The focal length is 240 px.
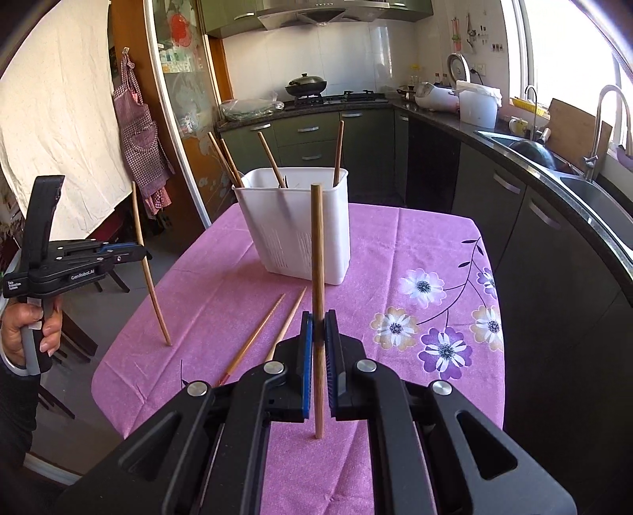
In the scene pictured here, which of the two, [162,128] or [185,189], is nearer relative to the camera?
[162,128]

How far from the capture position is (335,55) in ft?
5.055

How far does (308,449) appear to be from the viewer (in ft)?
0.639

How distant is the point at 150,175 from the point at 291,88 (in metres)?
1.182

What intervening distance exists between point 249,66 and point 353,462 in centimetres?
243.6

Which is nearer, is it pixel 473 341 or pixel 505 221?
pixel 473 341

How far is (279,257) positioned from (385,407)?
0.308m

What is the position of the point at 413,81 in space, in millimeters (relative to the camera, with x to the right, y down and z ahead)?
(853, -1549, 1552)

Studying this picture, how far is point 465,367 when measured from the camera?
23.0cm

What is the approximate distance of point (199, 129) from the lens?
1.279m

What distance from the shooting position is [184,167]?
1122 millimetres

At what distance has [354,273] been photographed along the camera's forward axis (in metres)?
0.371

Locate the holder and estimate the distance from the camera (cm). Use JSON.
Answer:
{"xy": [295, 226], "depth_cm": 29.9}

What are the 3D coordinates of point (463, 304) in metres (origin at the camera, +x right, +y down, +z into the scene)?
(0.211, 0.061, 0.295)

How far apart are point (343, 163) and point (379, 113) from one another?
0.482 m

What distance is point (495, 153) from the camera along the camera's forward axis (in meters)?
0.560

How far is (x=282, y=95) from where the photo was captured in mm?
1781

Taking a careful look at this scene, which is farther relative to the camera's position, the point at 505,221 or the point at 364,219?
the point at 505,221
